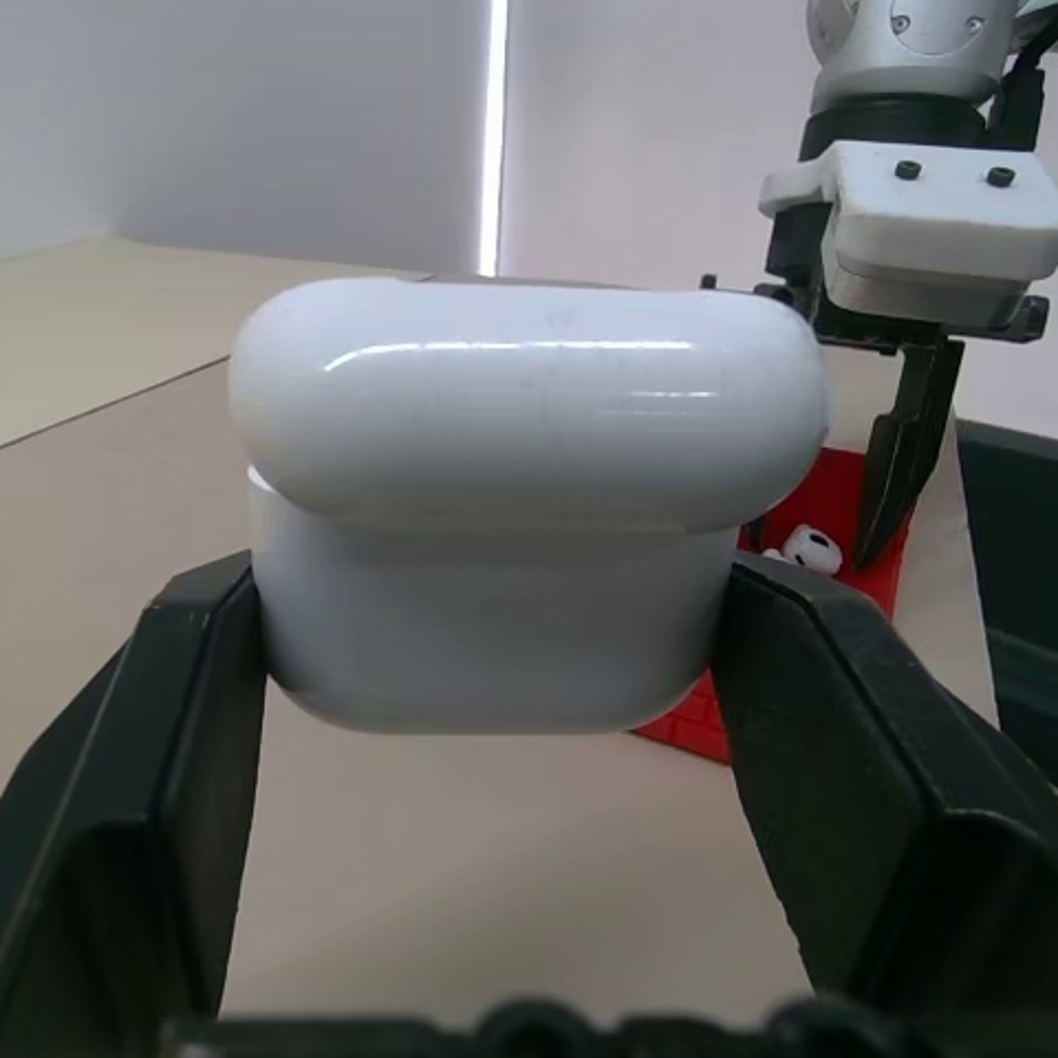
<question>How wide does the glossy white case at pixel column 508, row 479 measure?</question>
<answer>4.7 centimeters.</answer>
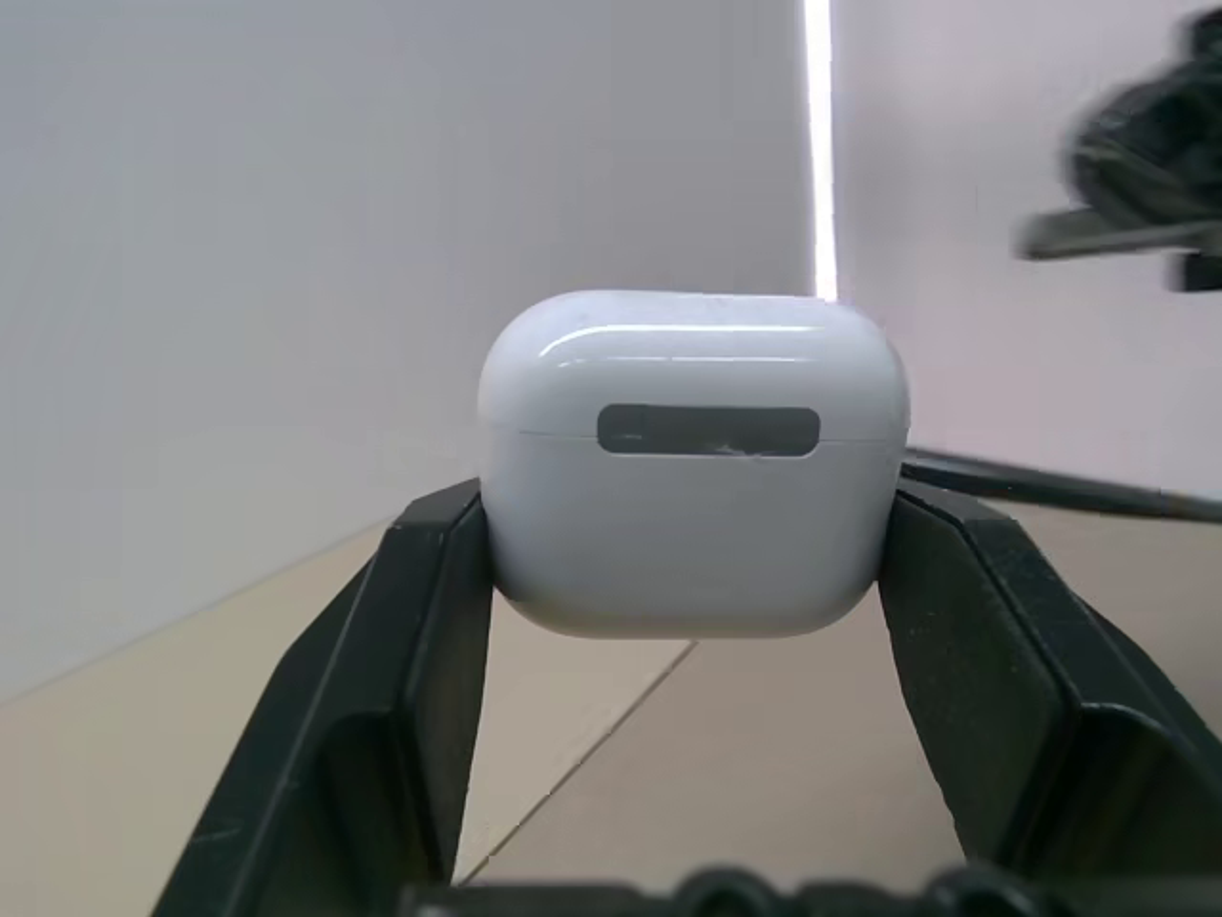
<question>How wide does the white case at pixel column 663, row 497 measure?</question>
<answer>4.6 centimeters.</answer>
